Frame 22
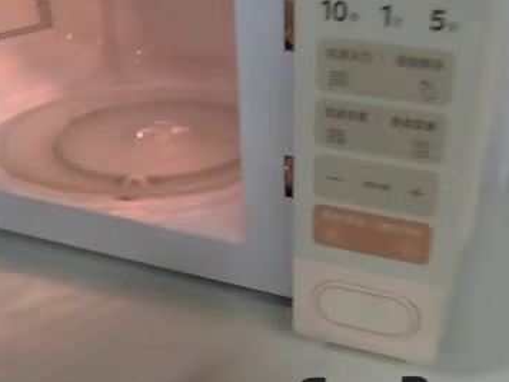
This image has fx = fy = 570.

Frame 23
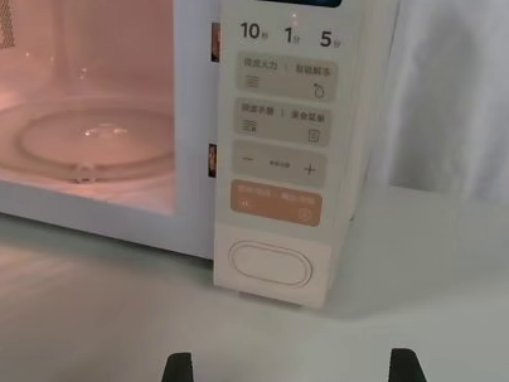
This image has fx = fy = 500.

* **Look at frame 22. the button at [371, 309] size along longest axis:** 2.2 in.
